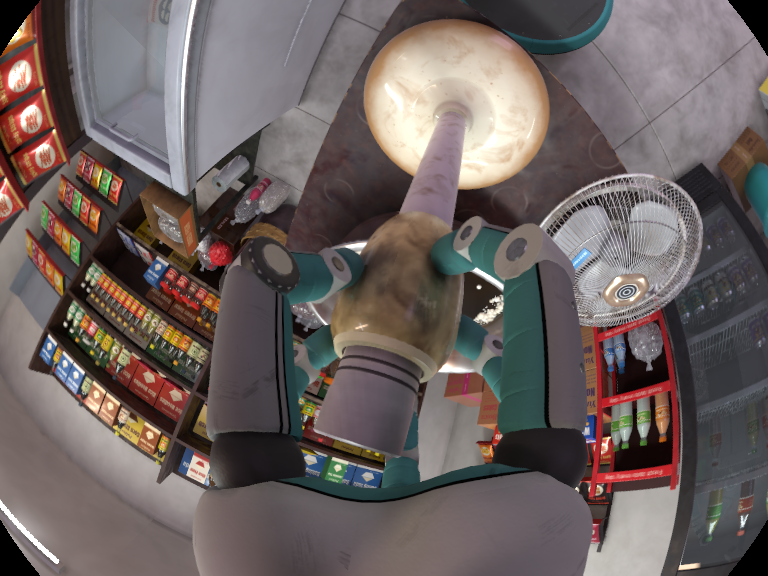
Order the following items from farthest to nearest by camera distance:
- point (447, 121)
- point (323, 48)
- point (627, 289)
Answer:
1. point (323, 48)
2. point (627, 289)
3. point (447, 121)

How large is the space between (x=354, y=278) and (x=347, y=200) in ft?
1.781

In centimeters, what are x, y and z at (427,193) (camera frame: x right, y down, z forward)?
(2.9, -6.2, 16.8)

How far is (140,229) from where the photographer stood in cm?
174.3

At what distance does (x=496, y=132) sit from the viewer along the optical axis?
315 millimetres

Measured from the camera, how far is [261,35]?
47.6 cm

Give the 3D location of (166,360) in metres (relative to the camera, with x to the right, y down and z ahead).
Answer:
(-1.511, 0.504, 1.404)

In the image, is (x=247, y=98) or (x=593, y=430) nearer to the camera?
(x=247, y=98)

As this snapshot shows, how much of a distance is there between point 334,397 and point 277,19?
3.142 feet

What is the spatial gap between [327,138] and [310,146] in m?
1.043

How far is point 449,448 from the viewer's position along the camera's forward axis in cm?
252.0

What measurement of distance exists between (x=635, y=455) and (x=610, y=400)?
39.8cm

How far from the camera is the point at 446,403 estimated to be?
2.777 m

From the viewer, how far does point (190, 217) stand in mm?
1059

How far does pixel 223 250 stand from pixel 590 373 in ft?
7.641

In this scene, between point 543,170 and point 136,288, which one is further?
point 136,288

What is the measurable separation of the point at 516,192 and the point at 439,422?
2.749 meters

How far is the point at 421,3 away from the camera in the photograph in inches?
9.26

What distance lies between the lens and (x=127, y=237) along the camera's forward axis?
4.832 feet

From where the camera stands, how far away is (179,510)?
3.850 ft

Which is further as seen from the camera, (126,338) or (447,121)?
(126,338)

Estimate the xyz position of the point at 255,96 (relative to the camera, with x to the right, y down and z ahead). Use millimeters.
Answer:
(-455, -678, 712)

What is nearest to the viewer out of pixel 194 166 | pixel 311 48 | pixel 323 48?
pixel 194 166
